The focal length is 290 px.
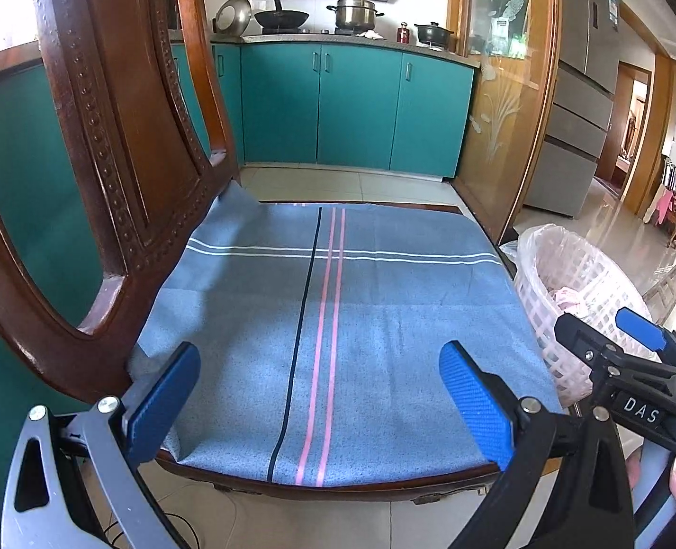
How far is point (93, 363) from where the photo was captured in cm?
15.5

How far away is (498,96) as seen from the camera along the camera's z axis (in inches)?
45.58

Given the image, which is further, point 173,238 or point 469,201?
point 469,201

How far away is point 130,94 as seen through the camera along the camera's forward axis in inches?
7.68

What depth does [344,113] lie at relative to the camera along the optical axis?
4.913ft

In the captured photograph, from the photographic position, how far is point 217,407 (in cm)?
23.2

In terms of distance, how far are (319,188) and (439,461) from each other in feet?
5.007

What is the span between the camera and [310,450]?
0.211m

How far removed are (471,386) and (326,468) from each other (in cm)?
17.2

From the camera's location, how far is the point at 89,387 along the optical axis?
0.144 m

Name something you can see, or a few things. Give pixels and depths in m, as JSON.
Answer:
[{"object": "floor", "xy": [355, 184], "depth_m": 1.635}]

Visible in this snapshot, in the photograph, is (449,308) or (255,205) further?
(255,205)

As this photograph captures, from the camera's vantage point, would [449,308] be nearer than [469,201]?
Yes

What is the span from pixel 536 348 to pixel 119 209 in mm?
476

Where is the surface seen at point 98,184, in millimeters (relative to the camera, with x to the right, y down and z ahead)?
(-199, -74, 172)

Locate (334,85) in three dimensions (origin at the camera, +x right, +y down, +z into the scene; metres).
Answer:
(-0.004, -1.055, 1.382)

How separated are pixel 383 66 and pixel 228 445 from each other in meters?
1.736

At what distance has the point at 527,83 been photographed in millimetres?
901
